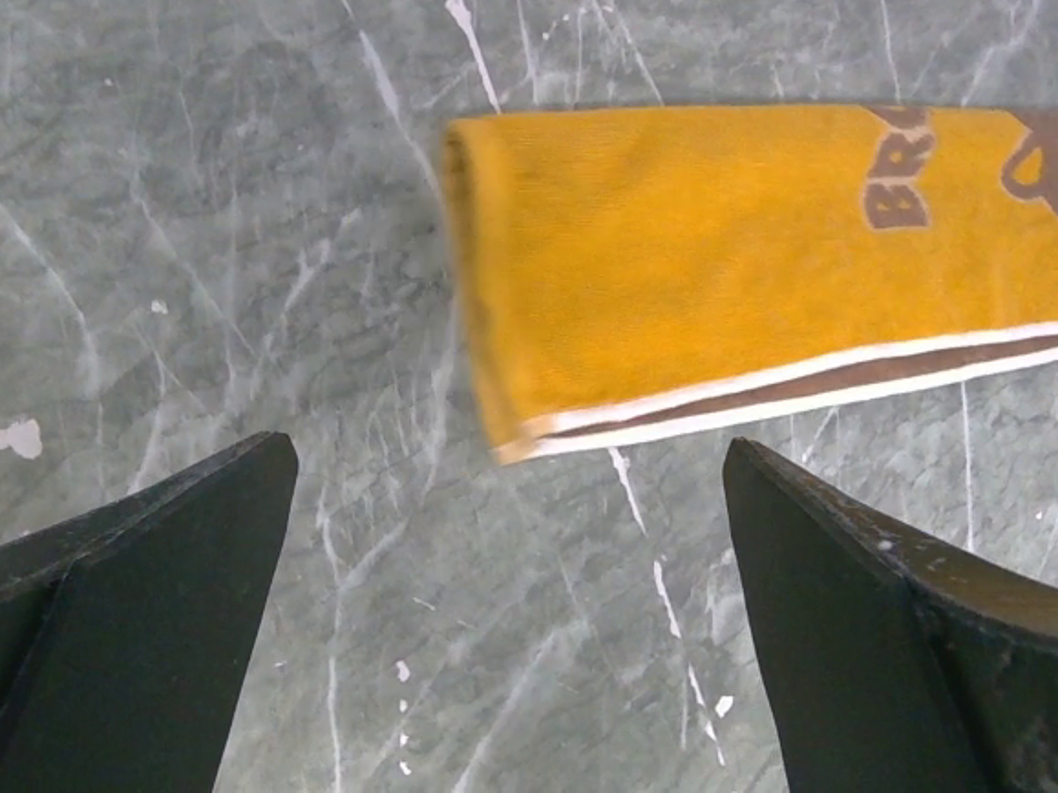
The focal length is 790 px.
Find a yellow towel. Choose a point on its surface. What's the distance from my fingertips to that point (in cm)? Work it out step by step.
Where the fingertips would meet: at (506, 452), depth ~ 14.9 cm
Yellow towel: at (737, 264), depth ~ 31.3 cm
Forward = object depth - fingertip depth = 31.3 - 14.9 = 16.4 cm
Right of the fingertips ~ 8.5 cm
Down from the fingertips ~ -5.5 cm
Distance = sqrt(forward**2 + right**2 + down**2) = sqrt(16.4**2 + 8.5**2 + (-5.5)**2) = 19.3 cm
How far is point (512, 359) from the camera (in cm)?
27.3
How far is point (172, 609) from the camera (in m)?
0.101
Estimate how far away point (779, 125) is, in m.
0.334
